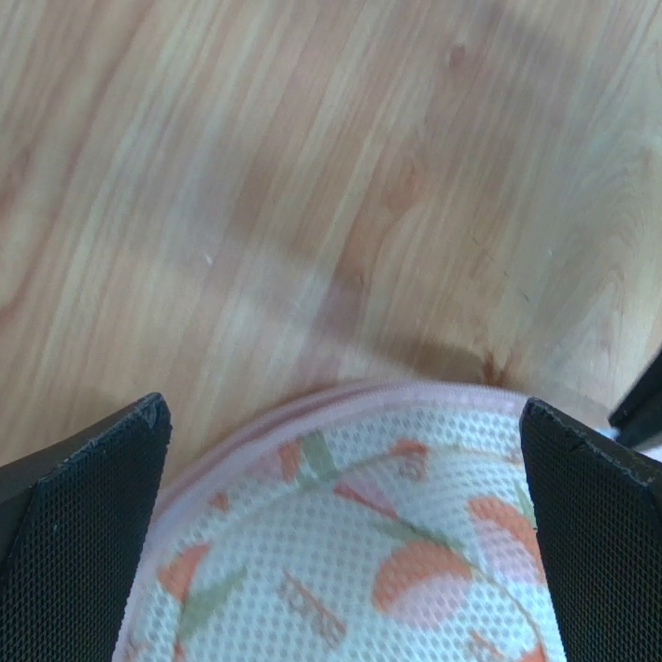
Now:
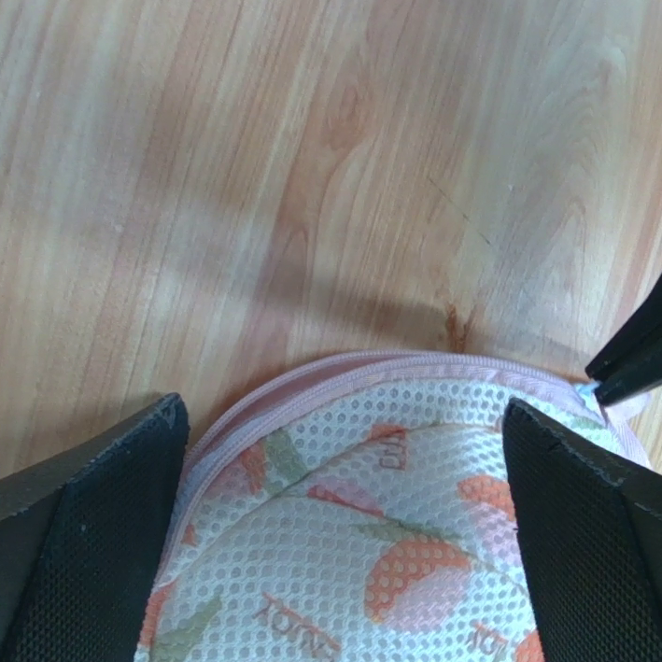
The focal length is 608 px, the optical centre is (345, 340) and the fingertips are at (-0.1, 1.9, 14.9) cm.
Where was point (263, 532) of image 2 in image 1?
[290, 516]
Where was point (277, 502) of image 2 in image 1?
[306, 493]
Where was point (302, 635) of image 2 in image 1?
[312, 613]
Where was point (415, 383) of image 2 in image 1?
[440, 407]
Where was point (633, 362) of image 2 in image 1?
[647, 411]
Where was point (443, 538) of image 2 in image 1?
[449, 545]
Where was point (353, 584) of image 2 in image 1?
[363, 574]
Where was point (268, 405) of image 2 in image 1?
[310, 410]
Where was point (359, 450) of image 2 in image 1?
[383, 458]
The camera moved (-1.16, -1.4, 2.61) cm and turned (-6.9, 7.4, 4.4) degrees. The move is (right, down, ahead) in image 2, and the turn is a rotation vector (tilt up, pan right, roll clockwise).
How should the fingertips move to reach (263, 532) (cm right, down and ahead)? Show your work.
Same point in image 1: (290, 516)
Lens distortion: small
Corrected for the turn = (290, 516) rotated by (6.9, -7.4, -4.4) degrees = (223, 448)
Parallax in y = 448 − 532 = -84 px
Pixels from centre = 448 − 340 = 108 px
Depth = (focal length × move down − pixels from centre × move ahead) / parallax = (608 × (-1.4) − 108 × 2.61) / (-84) = (-851.2 − 281.88) / (-84) = -1133.08 / (-84) = 13.5 cm
Right of the camera = (x − centre x) × depth / focal length = (263 − 345) × 13.5 / 608 = -1.8 cm
Down from the camera = (y − centre y) × depth / focal length = (532 − 340) × 13.5 / 608 = 4.3 cm
From the fingertips = (right, down, depth) − fingertips = (-1.8, 4.3, 13.5) − (-0.1, 1.9, 14.9) = (-1.7, 2.4, -1.4) cm
Between the fingers? maybe
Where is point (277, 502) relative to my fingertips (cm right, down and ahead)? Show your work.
Same point in image 1: (306, 493)
Lens distortion: small
Corrected for the turn = (306, 493) rotated by (6.9, -7.4, -4.4) degrees = (237, 424)
Parallax in y = 424 − 502 = -78 px
Pixels from centre = 424 − 340 = 84 px
Depth = (focal length × move down − pixels from centre × move ahead) / parallax = (608 × (-1.4) − 84 × 2.61) / (-78) = (-851.2 − 219.24) / (-78) = -1070.44 / (-78) = 13.7 cm
Right of the camera = (x − centre x) × depth / focal length = (277 − 345) × 13.7 / 608 = -1.5 cm
Down from the camera = (y − centre y) × depth / focal length = (502 − 340) × 13.7 / 608 = 3.7 cm
From the fingertips = (right, down, depth) − fingertips = (-1.5, 3.7, 13.7) − (-0.1, 1.9, 14.9) = (-1.4, 1.8, -1.2) cm
Between the fingers? yes
